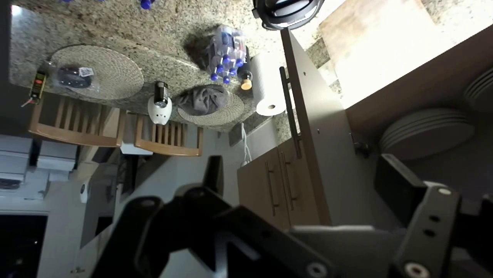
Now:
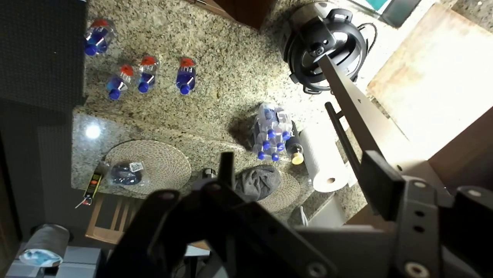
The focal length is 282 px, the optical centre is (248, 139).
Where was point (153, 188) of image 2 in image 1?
[103, 93]
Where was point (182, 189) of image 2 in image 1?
[132, 97]
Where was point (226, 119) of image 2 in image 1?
[182, 35]
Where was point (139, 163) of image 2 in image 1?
[89, 69]
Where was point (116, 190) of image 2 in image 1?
[62, 90]
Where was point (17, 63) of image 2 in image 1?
out of view
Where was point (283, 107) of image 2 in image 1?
[240, 33]
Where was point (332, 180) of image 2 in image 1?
[273, 106]
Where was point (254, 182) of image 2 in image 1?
[204, 99]
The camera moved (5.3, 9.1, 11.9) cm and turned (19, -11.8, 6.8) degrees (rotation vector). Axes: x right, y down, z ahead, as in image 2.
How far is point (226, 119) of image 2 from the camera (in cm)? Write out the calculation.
Match in image 1: (182, 35)
Lens distortion: small
Corrected for the turn = (182, 35) rotated by (-19, 11.8, -6.8) degrees = (238, 139)
Parallax in y = 139 − 119 = 20 px
Pixels from centre = 139 − 139 = 0 px
Depth = (focal length × move down − pixels from centre × move ahead) / parallax = (282 × 9.1 − 0 × 11.9) / 20 = (2566.2 − 0) / 20 = 2566.2 / 20 = 128.3 cm
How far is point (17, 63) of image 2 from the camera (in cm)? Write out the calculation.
Match in image 1: out of view, so can't triangulate
Depth by eye ≈ 131.6 cm
